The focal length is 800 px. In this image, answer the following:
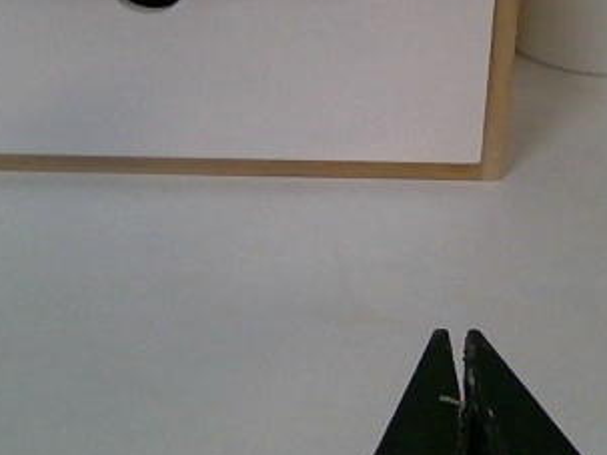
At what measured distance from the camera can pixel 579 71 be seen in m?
0.528

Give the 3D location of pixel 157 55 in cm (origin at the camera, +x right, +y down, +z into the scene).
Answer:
(-7.1, -8.4, 39.0)

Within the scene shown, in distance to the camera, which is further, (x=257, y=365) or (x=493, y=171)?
(x=493, y=171)

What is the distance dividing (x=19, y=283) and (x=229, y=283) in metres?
0.095

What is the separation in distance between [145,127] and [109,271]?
0.083 m

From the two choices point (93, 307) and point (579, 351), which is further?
point (93, 307)

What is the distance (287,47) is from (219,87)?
0.137ft

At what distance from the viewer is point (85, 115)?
416 mm

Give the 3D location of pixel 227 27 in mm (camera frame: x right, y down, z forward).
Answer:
(-36, -95, 377)

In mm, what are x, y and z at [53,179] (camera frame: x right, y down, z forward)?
(-134, -26, 440)

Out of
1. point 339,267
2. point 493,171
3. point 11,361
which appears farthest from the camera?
point 493,171

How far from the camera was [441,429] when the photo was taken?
80mm

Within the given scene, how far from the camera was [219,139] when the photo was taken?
0.416m

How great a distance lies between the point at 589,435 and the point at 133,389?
0.170 metres

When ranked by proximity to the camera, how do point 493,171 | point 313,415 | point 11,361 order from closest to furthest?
point 313,415 → point 11,361 → point 493,171

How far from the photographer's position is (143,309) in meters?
0.353

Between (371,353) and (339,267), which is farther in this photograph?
(339,267)

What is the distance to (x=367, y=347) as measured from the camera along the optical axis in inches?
12.85

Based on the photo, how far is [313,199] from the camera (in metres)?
0.414

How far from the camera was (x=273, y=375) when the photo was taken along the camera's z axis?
0.316 meters

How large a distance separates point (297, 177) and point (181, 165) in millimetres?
62

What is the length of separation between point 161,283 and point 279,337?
65 mm

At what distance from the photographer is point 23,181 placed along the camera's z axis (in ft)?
1.449
